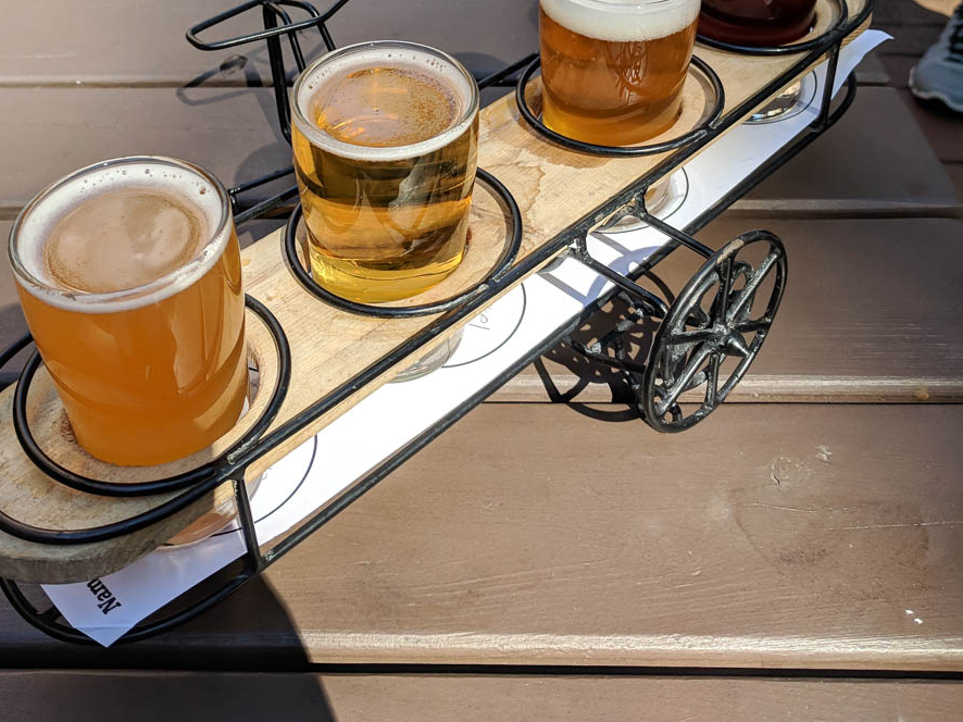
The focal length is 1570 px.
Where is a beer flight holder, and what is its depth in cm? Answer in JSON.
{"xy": [372, 344], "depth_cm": 52.6}
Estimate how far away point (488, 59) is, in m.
0.734
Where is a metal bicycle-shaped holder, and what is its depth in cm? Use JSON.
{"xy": [662, 376], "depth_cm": 56.2}
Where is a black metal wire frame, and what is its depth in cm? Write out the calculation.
Location: (413, 347)
Opposite edges: (12, 597), (853, 84)
Size in the image = sqrt((853 - 12)^2 + (597 - 84)^2) = 985 px
Physical size ≈ 33.7 cm
Distance from the camera = focal length * physical size / size in the image = 1570 * 33.7 / 985 = 53.7 cm
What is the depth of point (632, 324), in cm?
62.1
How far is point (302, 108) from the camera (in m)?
0.521
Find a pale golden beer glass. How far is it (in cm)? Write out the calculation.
Location: (136, 306)
Opposite edges: (108, 161), (166, 461)
Size in the image = sqrt((166 - 108)^2 + (461 - 161)^2) = 306 px
Physical size ≈ 9.3 cm
Distance from the camera = focal length * physical size / size in the image = 1570 * 9.3 / 306 = 47.7 cm
